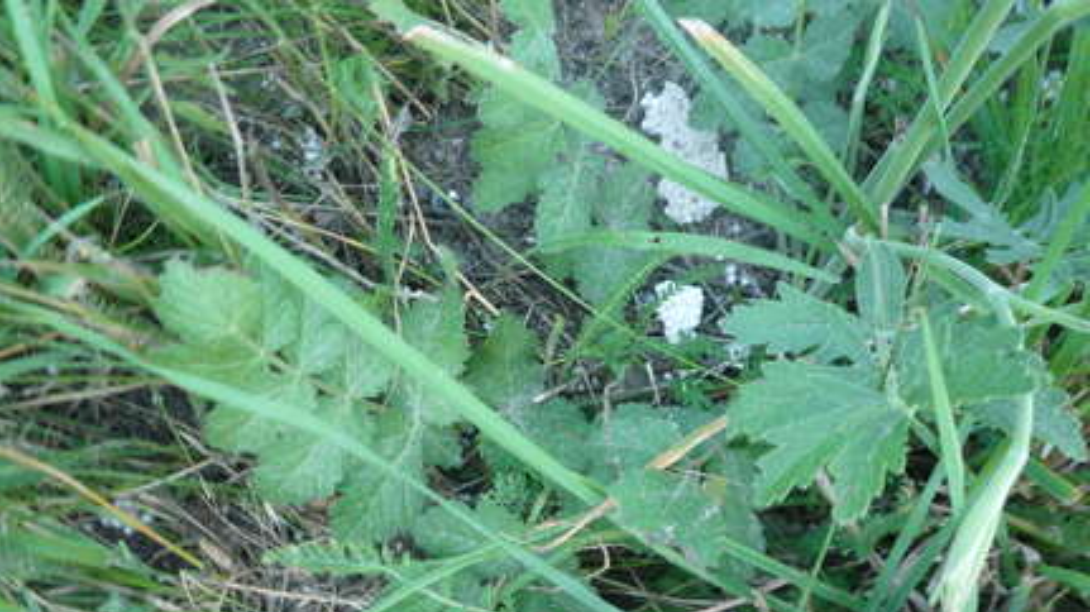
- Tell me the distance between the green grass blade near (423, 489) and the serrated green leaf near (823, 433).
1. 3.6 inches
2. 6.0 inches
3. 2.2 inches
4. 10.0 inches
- 2.
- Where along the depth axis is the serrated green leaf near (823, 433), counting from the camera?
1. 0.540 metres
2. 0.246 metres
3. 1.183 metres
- 1.
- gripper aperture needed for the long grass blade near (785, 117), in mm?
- 9 millimetres.
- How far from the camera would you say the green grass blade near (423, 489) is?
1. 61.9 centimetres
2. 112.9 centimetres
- 1.
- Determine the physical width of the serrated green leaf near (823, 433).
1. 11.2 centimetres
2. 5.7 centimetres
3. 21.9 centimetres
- 2.
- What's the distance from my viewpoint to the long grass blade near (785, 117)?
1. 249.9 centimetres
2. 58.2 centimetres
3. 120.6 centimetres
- 2.
